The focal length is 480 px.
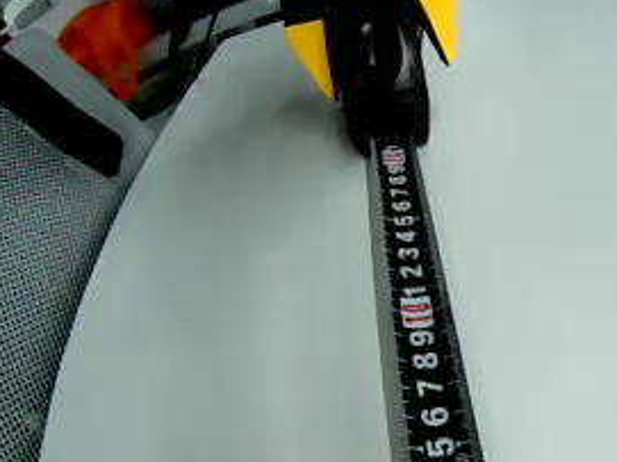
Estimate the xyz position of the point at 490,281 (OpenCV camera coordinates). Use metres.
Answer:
(0.067, 0.018, 0.169)

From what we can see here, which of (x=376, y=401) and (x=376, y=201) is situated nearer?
(x=376, y=401)

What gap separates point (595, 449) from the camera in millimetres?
112

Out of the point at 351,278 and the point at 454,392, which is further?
the point at 351,278

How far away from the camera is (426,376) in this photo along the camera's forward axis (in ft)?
0.475

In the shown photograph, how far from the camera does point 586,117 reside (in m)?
0.230

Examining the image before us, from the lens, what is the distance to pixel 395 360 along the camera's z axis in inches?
6.04

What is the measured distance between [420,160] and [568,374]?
0.134 metres

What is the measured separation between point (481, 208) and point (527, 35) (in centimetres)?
21.1

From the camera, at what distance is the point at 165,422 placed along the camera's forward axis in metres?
0.174

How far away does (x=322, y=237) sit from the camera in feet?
0.709

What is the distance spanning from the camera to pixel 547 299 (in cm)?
15.6

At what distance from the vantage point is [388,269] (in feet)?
0.604

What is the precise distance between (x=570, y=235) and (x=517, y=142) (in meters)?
0.071

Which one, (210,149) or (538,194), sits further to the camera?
(210,149)

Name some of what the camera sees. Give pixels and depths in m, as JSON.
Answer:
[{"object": "blade", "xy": [424, 390], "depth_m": 0.141}]

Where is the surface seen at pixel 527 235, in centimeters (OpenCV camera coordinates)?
(8.7, 0.0, 18.0)

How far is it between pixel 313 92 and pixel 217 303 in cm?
18.6
